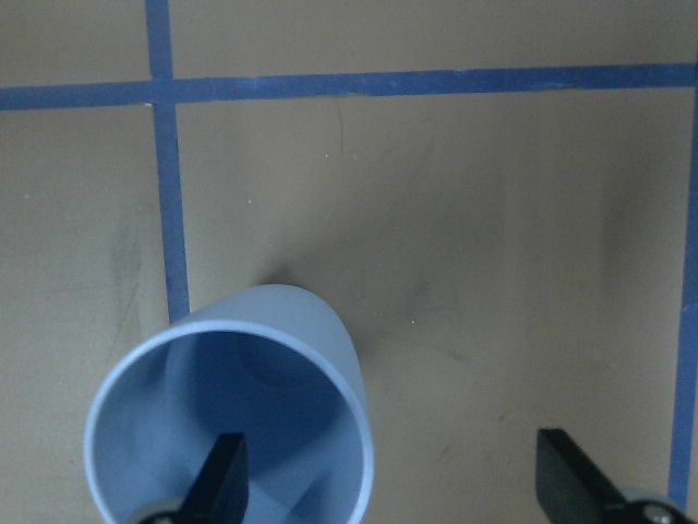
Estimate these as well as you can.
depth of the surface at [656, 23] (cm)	21.0
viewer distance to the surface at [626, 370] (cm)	23.6
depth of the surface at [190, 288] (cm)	23.4
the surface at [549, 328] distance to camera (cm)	23.4
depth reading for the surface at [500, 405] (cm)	24.0
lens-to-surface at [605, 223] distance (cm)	22.5
